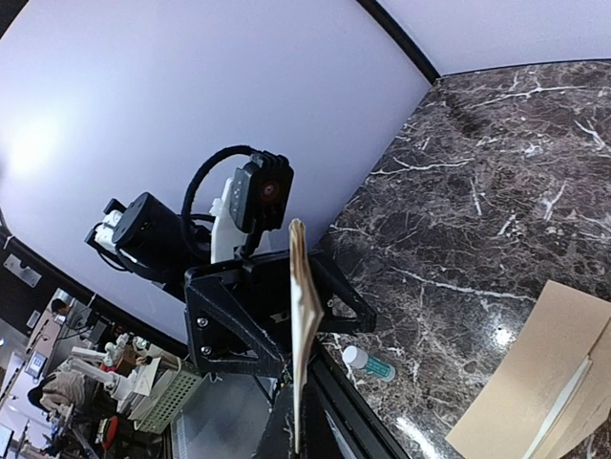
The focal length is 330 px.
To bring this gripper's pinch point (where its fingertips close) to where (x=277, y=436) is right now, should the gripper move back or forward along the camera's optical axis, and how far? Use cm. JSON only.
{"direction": "back", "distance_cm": 2.9}

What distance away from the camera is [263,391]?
586mm

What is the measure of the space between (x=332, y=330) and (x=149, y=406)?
0.781 metres

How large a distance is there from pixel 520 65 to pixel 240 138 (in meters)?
0.662

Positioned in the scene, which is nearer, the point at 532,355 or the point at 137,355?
the point at 532,355

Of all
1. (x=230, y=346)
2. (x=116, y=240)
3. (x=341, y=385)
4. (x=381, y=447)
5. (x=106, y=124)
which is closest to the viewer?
(x=230, y=346)

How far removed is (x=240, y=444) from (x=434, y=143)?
0.725 metres

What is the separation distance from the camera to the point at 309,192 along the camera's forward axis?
78.9 centimetres

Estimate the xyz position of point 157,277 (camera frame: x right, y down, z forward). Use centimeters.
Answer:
(-15.0, 5.1, 32.7)

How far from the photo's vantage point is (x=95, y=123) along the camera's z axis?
0.591 m

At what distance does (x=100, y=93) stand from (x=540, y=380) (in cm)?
87.5

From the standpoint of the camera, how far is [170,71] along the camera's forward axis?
2.030 ft

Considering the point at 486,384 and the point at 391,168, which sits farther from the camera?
the point at 391,168

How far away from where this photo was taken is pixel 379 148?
2.711 ft

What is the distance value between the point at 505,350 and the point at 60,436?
357.1cm

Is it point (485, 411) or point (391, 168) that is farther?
point (391, 168)

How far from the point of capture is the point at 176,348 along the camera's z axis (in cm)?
76.2

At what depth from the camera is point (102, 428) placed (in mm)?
2101

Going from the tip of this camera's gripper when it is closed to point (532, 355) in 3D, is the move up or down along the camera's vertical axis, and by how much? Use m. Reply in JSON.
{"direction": "down", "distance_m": 0.082}

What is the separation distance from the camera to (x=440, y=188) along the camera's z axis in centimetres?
54.9

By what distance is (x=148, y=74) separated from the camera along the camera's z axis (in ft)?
1.984

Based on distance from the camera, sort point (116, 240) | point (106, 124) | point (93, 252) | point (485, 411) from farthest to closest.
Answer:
point (93, 252) → point (106, 124) → point (485, 411) → point (116, 240)

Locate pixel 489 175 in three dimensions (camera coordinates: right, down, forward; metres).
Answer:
(0.315, -0.089, 0.468)

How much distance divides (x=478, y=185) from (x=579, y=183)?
0.581ft

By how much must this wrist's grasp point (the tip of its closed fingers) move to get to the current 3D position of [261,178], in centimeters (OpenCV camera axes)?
(-2.3, -8.5, 11.5)

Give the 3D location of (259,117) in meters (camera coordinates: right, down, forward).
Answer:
(-0.085, -0.255, 0.708)

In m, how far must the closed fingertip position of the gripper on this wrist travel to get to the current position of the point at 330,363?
0.454
